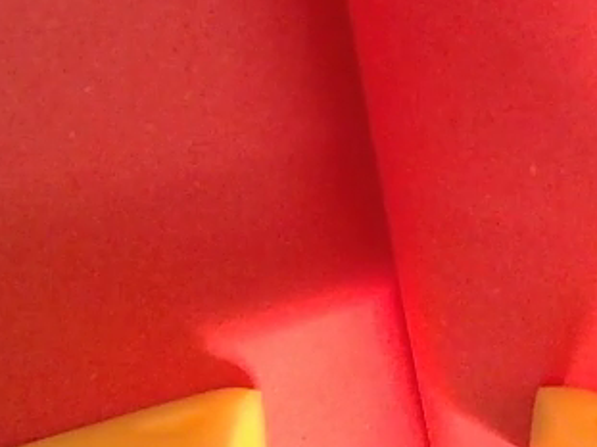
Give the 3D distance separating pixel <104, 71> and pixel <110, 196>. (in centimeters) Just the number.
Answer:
1.1
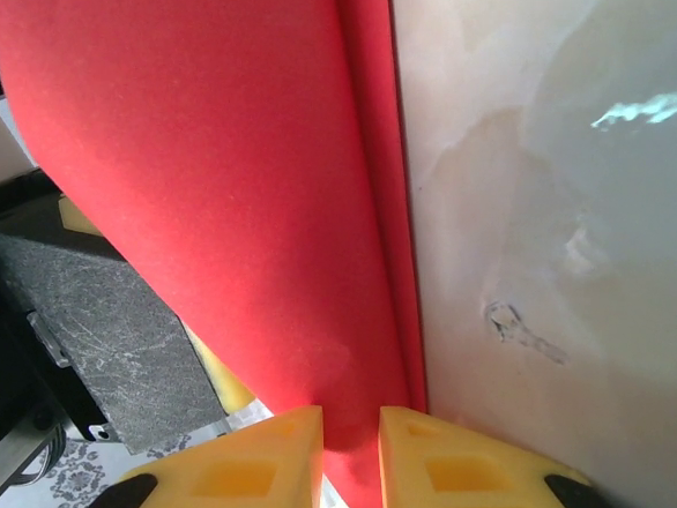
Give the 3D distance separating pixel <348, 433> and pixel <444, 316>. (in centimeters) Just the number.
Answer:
3.2
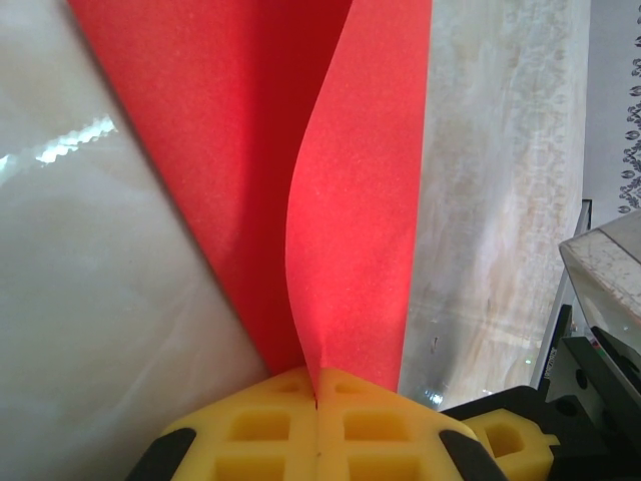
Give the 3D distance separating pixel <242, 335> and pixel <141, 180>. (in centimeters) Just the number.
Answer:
3.8
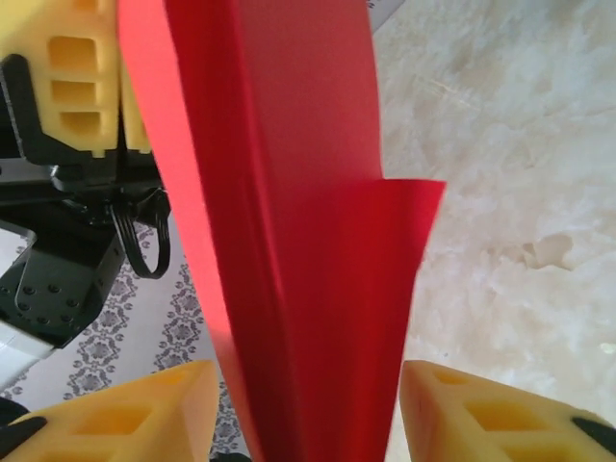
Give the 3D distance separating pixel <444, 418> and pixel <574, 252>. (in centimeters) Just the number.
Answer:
24.1
